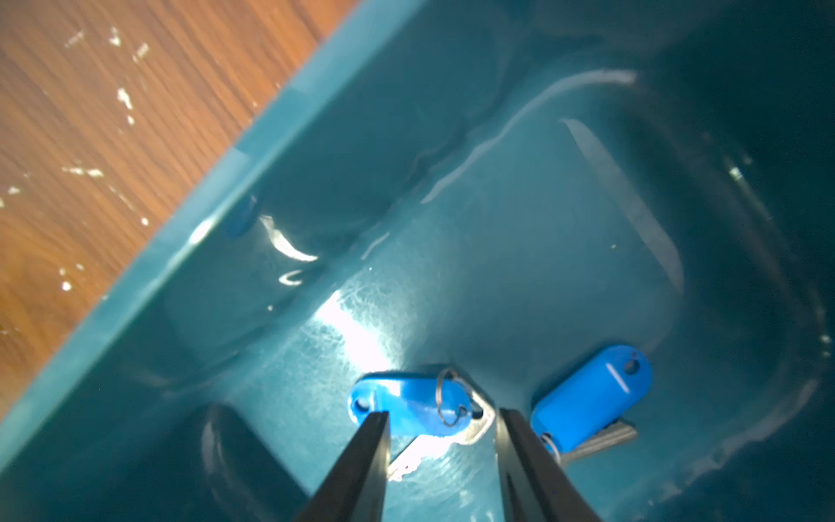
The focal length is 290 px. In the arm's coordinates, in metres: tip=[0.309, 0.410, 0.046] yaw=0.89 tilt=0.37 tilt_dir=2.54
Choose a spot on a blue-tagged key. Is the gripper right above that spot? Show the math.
Blue-tagged key: at (407, 407)
Where the gripper would land: (446, 401)
Offset right in the picture ≈ -0.015 m
Offset up in the picture ≈ -0.003 m
Picture right, in the arm's axes = (cos(yaw), sin(yaw)) = (cos(0.89), sin(0.89)) = (0.629, 0.777)
Picture up, in the arm's axes = (-sin(yaw), cos(yaw)) = (-0.777, 0.629)
Move = offset right × picture right + offset up × picture up = -0.015 × (0.629, 0.777) + (-0.003) × (-0.777, 0.629) = (-0.007, -0.014) m
Target = tip + move = (0.309, 0.410) + (-0.007, -0.014) = (0.302, 0.396) m
Length of the move = √((-0.007)² + (-0.014)²) = 0.016 m
Lined up (within 0.02 m)? 0.016 < 0.02, so yes
